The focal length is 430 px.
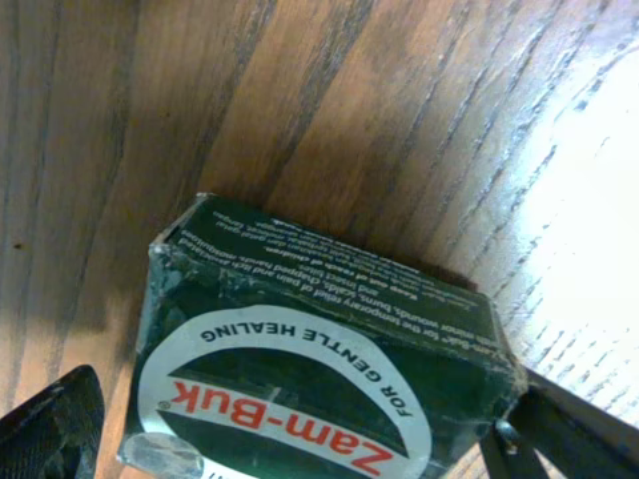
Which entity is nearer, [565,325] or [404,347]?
[404,347]

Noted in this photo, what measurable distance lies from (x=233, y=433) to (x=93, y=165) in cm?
6.5

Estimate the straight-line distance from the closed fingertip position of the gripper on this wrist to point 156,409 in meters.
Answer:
0.03

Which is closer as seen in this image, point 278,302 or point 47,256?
point 278,302

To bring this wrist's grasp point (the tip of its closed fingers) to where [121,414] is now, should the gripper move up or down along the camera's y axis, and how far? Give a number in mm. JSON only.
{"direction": "down", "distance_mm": 19}

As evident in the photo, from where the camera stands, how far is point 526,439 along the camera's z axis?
0.07 m

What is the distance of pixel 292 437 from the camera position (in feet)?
0.27

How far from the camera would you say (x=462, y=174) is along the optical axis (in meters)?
0.08

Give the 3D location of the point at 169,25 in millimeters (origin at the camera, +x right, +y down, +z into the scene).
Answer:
(-28, -40, 78)

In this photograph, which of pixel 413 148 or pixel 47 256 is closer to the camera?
pixel 413 148

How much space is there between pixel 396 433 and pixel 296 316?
0.097ft

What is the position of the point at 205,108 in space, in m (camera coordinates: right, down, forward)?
(-0.023, -0.026, 0.084)

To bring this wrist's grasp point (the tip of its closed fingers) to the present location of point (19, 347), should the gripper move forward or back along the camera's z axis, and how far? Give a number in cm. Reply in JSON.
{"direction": "forward", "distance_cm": 2.4}

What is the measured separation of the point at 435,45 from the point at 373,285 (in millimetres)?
43

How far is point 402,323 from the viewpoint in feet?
0.24

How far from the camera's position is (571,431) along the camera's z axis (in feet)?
0.21

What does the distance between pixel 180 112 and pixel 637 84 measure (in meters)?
0.08

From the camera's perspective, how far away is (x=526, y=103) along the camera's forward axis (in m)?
0.08

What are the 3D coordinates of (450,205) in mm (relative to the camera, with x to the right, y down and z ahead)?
(25, -7, 87)

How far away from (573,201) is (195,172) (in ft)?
0.24

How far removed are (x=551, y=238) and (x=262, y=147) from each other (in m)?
0.06

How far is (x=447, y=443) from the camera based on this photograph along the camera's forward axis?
0.08 m

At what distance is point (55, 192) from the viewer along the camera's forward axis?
9.5cm

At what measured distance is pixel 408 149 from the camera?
83 millimetres

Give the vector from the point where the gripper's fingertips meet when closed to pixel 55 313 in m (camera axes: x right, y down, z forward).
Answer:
(-0.062, -0.014, 0.016)
